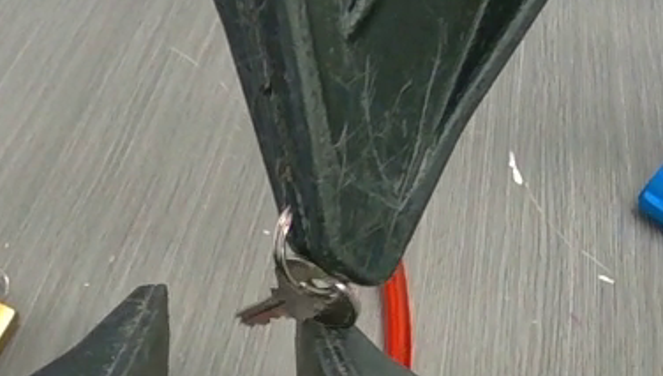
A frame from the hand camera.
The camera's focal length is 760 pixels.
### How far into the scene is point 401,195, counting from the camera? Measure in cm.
Roughly 11.3 cm

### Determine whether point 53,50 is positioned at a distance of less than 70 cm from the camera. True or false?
True

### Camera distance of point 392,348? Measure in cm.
Roughly 39.8 cm

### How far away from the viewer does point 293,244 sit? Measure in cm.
Roughly 11.3 cm

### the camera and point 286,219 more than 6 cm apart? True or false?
True

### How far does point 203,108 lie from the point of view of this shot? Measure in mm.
Roughly 513 mm

